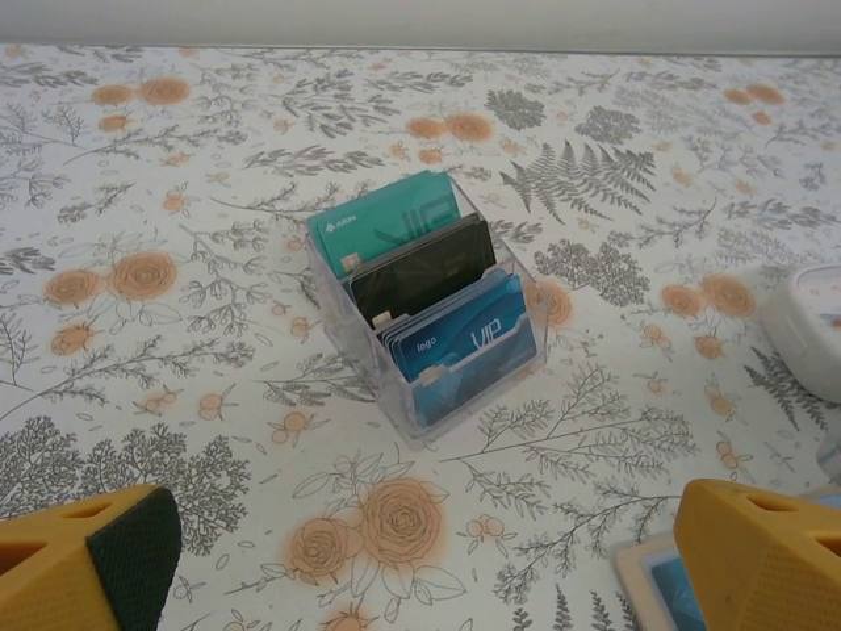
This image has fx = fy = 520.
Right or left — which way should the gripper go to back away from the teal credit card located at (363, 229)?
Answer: Right.
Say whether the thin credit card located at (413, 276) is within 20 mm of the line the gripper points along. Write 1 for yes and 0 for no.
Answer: 0
